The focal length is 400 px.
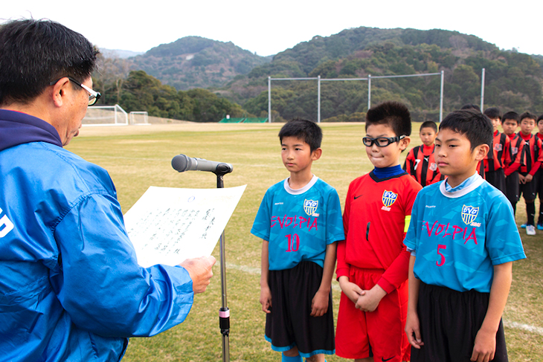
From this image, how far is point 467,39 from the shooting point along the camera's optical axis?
68.0 meters

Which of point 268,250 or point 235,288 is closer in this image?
point 268,250

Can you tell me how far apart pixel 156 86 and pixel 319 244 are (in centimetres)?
5456

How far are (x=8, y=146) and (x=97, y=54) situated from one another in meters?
0.41

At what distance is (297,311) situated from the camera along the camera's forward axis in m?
2.02

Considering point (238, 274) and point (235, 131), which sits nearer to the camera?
point (238, 274)

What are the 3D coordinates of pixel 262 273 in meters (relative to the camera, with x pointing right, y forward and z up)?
(-0.05, 2.12, -0.49)

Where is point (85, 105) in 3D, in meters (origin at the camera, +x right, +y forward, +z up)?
(-0.53, 1.13, 0.22)

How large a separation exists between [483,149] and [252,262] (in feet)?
8.02

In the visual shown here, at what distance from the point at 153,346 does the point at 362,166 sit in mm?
7714

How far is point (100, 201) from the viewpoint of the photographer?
0.92 meters

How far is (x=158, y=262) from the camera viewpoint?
1.24 meters

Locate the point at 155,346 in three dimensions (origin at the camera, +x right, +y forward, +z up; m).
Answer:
(-0.71, 2.41, -1.01)

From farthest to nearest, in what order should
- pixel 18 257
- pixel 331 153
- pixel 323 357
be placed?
pixel 331 153, pixel 323 357, pixel 18 257

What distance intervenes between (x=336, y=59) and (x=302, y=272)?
209 ft

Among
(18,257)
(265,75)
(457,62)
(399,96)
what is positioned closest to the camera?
(18,257)

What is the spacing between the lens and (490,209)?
60.4 inches

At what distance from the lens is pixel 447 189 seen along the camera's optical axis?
1.67 m

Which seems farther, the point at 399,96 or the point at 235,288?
the point at 399,96

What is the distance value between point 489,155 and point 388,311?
333 cm

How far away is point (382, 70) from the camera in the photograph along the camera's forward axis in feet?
176

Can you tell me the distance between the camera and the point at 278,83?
179 ft

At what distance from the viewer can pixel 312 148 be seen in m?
2.23
